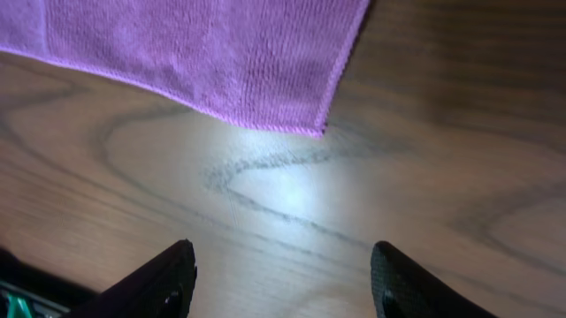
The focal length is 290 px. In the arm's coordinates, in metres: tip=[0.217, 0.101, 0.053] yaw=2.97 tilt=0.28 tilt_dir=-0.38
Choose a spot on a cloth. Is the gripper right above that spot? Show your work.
Cloth: at (242, 57)
Where the gripper would land: (314, 178)
Error right in the picture ≈ -0.039 m
Error up in the picture ≈ 0.061 m
Picture right, in the arm's axes = (cos(yaw), sin(yaw)) = (cos(2.97), sin(2.97)) = (-0.985, 0.171)
Picture up, in the arm's axes = (-sin(yaw), cos(yaw)) = (-0.171, -0.985)
Move = error right × picture right + error up × picture up = -0.039 × (-0.985, 0.171) + 0.061 × (-0.171, -0.985) = (0.028, -0.067) m
Goal = tip + move = (0.217, 0.101) + (0.028, -0.067) = (0.245, 0.034) m
Length of the move = √(0.028² + (-0.067)²) = 0.073 m
Lined up (within 0.02 m)? 0.073 ≥ 0.02, so no
